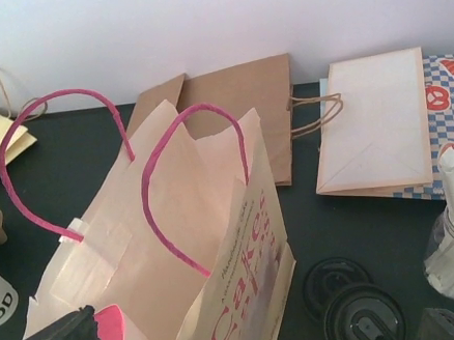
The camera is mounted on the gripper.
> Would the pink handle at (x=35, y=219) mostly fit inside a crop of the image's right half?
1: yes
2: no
2: no
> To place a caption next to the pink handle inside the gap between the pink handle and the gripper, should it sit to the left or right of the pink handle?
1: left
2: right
2: right
